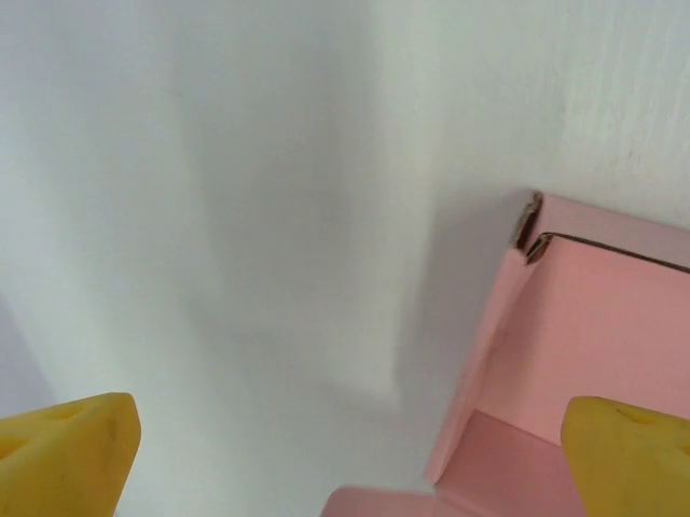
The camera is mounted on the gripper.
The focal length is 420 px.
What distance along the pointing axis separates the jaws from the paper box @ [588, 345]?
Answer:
5.1 centimetres
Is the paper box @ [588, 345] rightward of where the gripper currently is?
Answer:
yes
